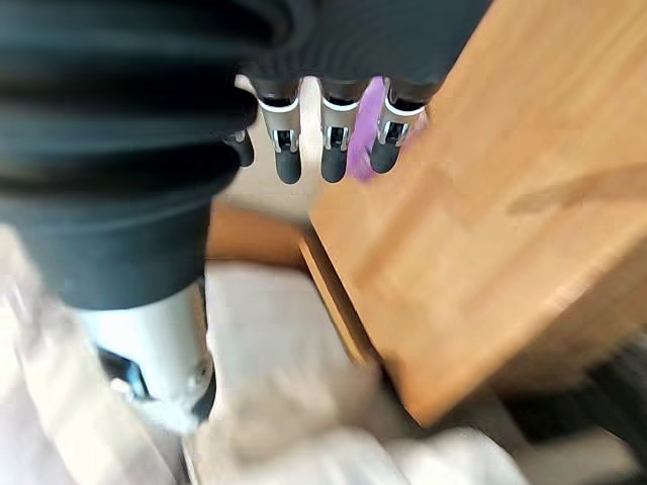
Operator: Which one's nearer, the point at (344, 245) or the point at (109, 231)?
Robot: The point at (109, 231).
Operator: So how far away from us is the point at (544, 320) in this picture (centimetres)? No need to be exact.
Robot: 30 centimetres.
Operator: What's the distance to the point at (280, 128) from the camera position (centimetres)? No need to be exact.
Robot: 14 centimetres.
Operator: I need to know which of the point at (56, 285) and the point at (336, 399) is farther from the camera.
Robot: The point at (336, 399).
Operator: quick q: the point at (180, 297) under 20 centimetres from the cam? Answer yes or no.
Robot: Yes.
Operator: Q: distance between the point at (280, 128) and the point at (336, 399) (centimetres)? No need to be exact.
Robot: 36 centimetres.
